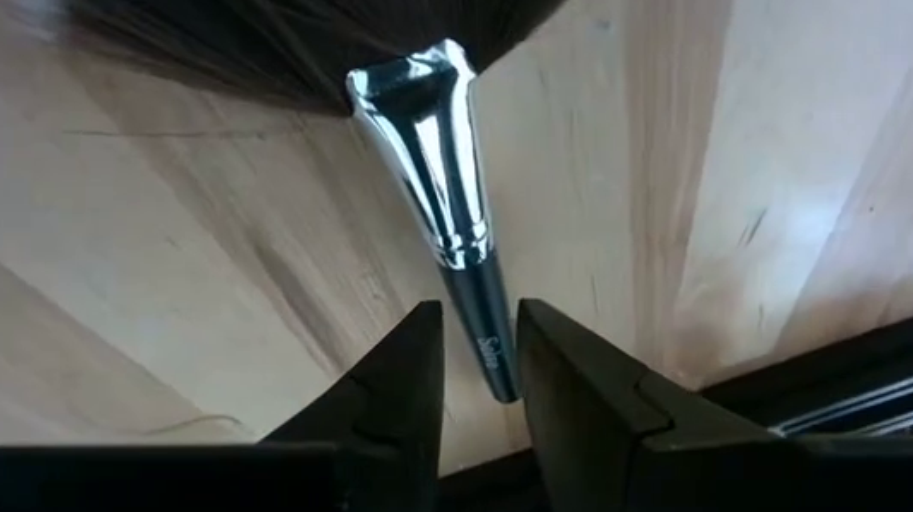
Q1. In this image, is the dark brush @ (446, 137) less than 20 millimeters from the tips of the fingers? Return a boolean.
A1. False

